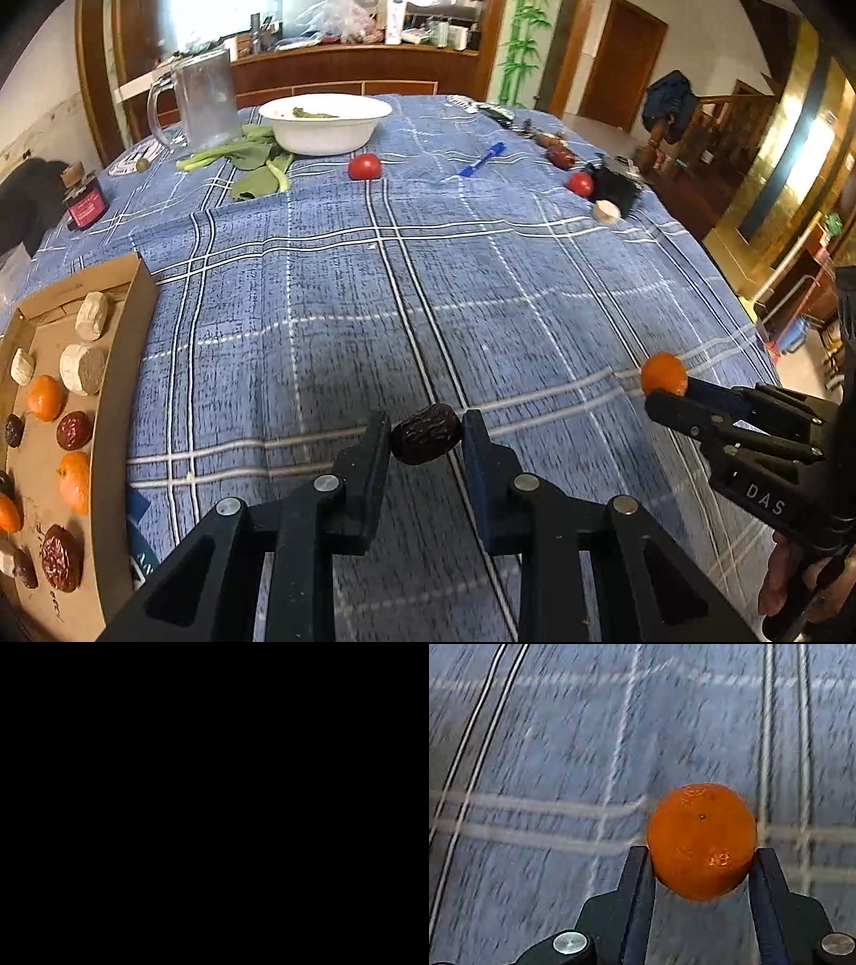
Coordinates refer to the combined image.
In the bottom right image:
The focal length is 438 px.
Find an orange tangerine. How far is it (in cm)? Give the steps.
Position in the image: (702, 842)
Edge pixels: (702, 784), (702, 901)
Apparent size = 901 - 784 = 117 px
Real size ~ 3.2 cm
Depth = focal length * real size / apparent size = 438 * 3.2 / 117 = 12.0 cm
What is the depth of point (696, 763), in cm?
17.2
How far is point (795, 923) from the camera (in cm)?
8.6
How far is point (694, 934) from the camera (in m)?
0.134
